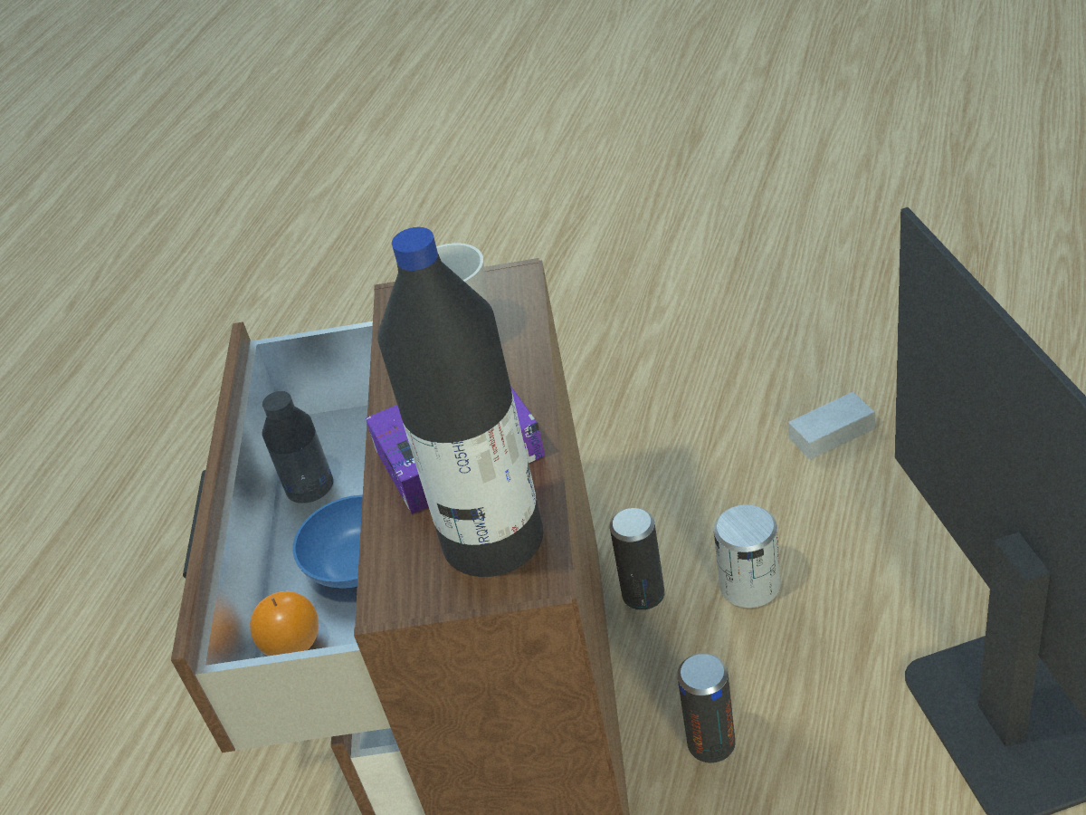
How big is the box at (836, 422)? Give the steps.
True span: about 11.2 cm
Edges: (793, 443), (868, 407)
Apparent span = sqrt((868 - 793)^2 + (443 - 407)^2) = 83 px
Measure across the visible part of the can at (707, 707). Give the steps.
True span: about 5.1 cm
Edges: (682, 712), (730, 704)
Apparent span = sqrt((730 - 682)^2 + (712 - 704)^2) = 49 px
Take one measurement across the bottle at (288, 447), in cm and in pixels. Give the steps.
True span: about 5.1 cm
Edges: (270, 455), (318, 437)
Apparent span = sqrt((318 - 270)^2 + (455 - 437)^2) = 51 px
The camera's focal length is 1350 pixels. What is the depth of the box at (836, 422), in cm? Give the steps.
Depth = focal length * true span / apparent span = 1350 * 11.2 / 83 = 182.2 cm
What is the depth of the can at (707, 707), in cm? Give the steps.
Depth = focal length * true span / apparent span = 1350 * 5.1 / 49 = 140.5 cm
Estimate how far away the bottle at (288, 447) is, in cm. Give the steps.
Depth = focal length * true span / apparent span = 1350 * 5.1 / 51 = 135.0 cm
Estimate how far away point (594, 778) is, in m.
1.25
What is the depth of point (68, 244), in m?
2.49
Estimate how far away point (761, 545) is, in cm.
155.4
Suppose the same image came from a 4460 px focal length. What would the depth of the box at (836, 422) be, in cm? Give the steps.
Depth = focal length * true span / apparent span = 4460 * 11.2 / 83 = 601.8 cm
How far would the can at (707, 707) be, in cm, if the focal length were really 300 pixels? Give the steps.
Depth = focal length * true span / apparent span = 300 * 5.1 / 49 = 31.2 cm
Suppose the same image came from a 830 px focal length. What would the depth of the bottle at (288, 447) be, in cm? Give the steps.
Depth = focal length * true span / apparent span = 830 * 5.1 / 51 = 83.0 cm
